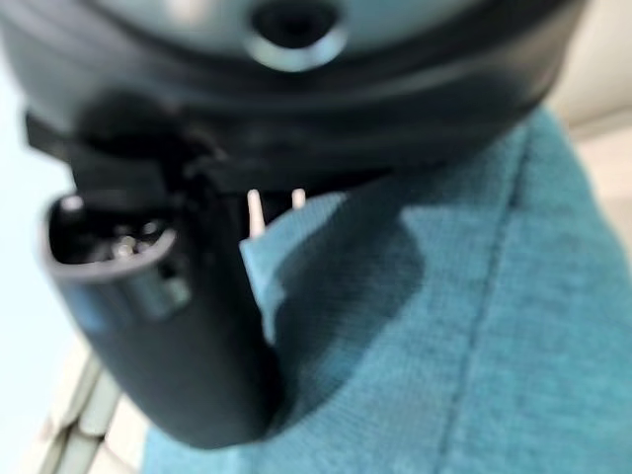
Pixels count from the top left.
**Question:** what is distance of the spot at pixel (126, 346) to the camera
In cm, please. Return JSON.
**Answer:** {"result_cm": 6.2}

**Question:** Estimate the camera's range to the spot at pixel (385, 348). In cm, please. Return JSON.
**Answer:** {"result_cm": 7.7}

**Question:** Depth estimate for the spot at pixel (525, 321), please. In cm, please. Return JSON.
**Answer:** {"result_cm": 7.1}

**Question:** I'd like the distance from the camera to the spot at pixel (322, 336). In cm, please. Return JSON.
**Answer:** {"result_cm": 8.0}

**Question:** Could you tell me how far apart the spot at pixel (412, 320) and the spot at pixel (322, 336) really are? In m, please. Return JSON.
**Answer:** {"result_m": 0.024}

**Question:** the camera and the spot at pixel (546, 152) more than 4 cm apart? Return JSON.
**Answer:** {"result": true}

